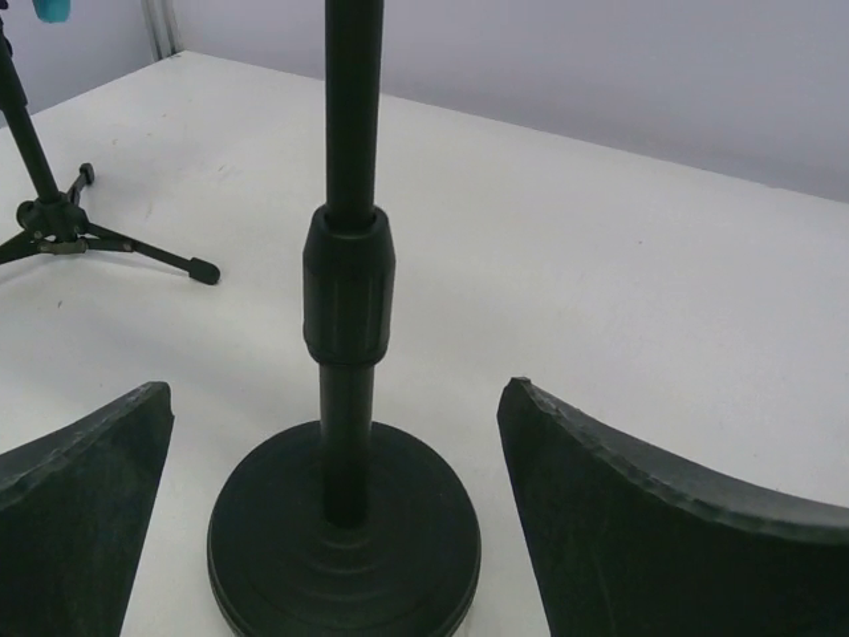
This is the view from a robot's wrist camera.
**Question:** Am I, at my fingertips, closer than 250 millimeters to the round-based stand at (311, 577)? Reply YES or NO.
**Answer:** YES

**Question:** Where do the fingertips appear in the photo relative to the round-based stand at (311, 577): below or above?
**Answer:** above

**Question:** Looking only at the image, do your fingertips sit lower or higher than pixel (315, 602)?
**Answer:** higher

